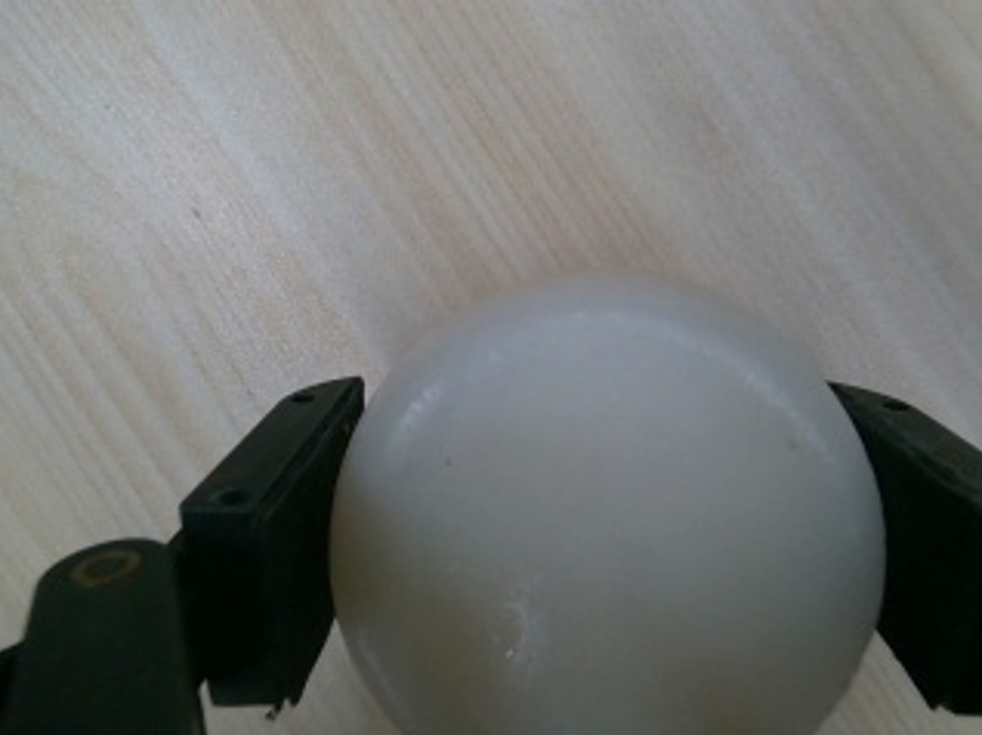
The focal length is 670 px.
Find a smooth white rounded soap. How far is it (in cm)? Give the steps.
Pixel: (609, 535)
Edge pixels: (335, 509), (878, 509)
Apparent size = 878 - 335 = 543 px
Actual size ≈ 6.1 cm
Distance from the camera = focal length × actual size / apparent size = 670 × 6.1 / 543 = 7.5 cm
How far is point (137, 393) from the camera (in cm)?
12.9
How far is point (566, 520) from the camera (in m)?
0.071
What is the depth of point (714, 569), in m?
0.071
